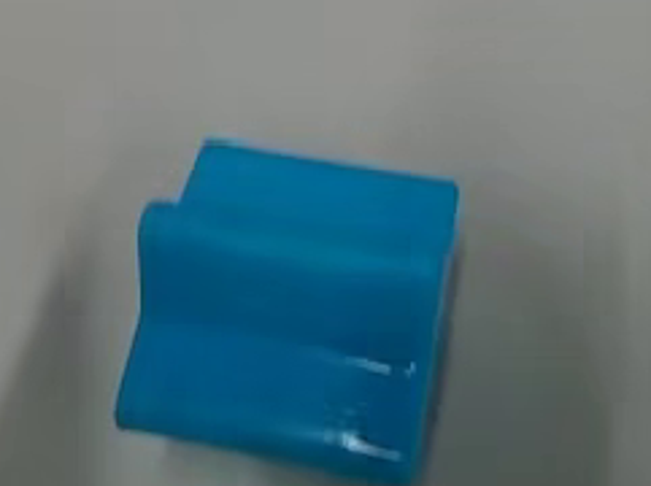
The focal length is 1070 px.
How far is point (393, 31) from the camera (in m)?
0.147
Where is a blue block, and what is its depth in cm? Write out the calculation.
Location: (293, 311)
Edges: (139, 285), (445, 338)
Span in pixels = √((445 - 139)² + (338 - 285)²) = 311 px
Actual span ≈ 3.1 cm
Depth = focal length · actual span / span in pixels = 1070 · 3.1 / 311 = 10.7 cm
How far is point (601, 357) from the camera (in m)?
0.115
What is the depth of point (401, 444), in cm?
10.1
